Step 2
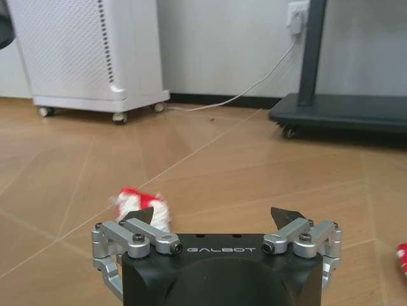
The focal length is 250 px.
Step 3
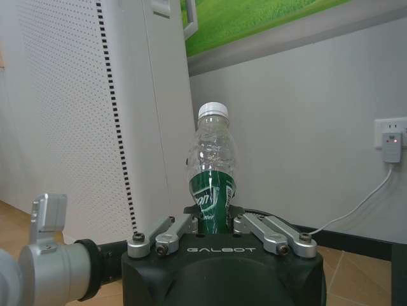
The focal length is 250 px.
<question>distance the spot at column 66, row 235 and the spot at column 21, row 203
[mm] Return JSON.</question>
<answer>{"answer_mm": 699}</answer>
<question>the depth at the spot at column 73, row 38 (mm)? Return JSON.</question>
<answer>{"answer_mm": 691}</answer>
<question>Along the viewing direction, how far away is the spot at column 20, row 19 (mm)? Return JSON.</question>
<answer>{"answer_mm": 906}</answer>
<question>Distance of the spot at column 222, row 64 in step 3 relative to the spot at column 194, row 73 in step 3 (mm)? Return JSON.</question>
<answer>{"answer_mm": 152}</answer>
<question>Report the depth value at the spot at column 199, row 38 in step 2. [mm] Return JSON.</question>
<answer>{"answer_mm": 1244}</answer>
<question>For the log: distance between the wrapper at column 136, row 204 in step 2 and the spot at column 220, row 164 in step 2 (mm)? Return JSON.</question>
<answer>{"answer_mm": 286}</answer>
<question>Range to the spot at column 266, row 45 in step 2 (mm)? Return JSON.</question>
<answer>{"answer_mm": 1101}</answer>
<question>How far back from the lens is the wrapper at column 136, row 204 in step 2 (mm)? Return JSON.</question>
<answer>{"answer_mm": 353}</answer>
